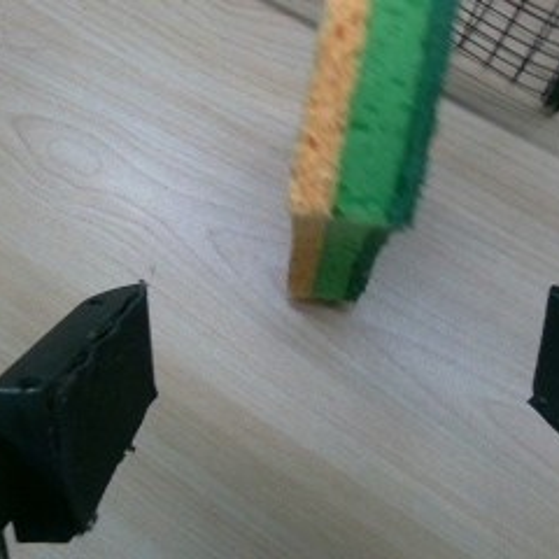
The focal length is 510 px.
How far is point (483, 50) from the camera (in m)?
0.21
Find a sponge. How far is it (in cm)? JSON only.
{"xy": [366, 140], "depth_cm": 10.0}
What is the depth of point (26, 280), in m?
0.20
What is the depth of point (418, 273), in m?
0.19
